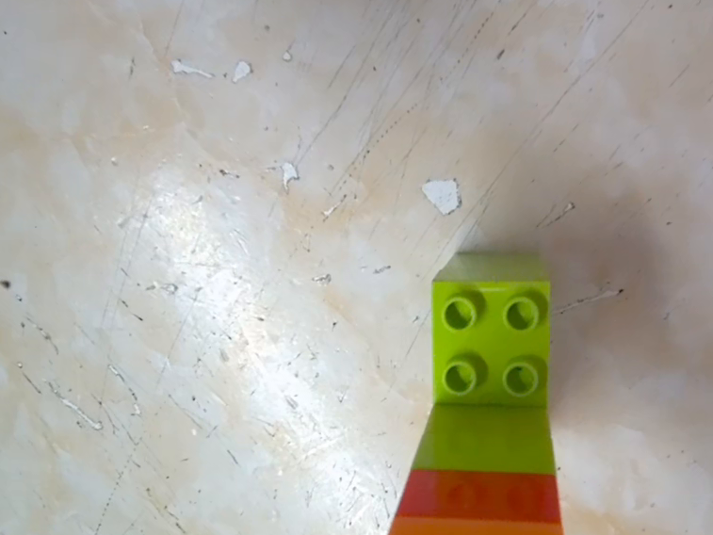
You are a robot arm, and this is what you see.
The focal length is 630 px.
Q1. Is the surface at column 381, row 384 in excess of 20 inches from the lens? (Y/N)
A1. N

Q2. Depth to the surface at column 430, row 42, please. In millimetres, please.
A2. approximately 215 millimetres

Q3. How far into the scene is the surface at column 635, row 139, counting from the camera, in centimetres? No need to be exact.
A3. approximately 20 centimetres

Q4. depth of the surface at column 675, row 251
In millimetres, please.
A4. approximately 201 millimetres

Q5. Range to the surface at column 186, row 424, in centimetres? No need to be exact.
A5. approximately 26 centimetres

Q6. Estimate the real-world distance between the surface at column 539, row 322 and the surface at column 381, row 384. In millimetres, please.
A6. approximately 87 millimetres

